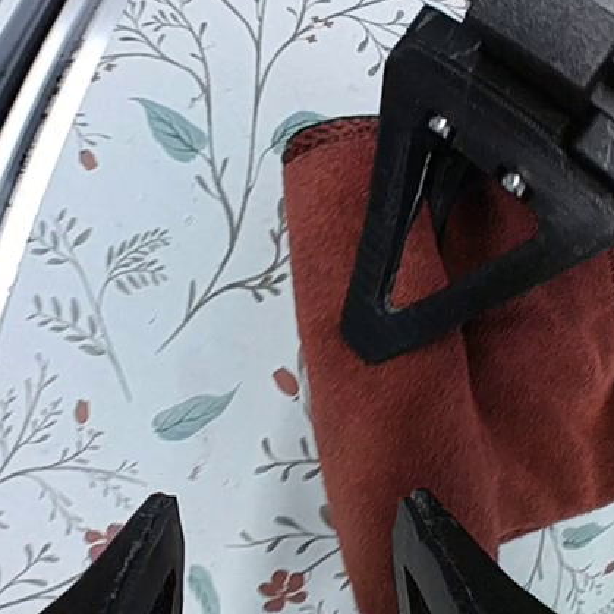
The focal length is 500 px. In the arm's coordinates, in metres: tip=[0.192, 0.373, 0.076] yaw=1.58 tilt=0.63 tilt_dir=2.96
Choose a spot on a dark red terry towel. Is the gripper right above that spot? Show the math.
Dark red terry towel: at (516, 416)
Where the gripper would land: (261, 450)
Error right in the picture ≈ 0.086 m
Error up in the picture ≈ 0.006 m
Picture right, in the arm's axes = (cos(yaw), sin(yaw)) = (cos(1.58), sin(1.58)) = (-0.009, 1.000)
Picture up, in the arm's axes = (-sin(yaw), cos(yaw)) = (-1.000, -0.009)
Move = error right × picture right + error up × picture up = 0.086 × (-0.009, 1.000) + 0.006 × (-1.000, -0.009) = (-0.007, 0.086) m
New position = tip + move = (0.192, 0.373) + (-0.007, 0.086) = (0.185, 0.459) m
Length of the move = √((-0.007)² + 0.086²) = 0.086 m
Lined up (within 0.02 m)? 0.086 ≥ 0.02, so no
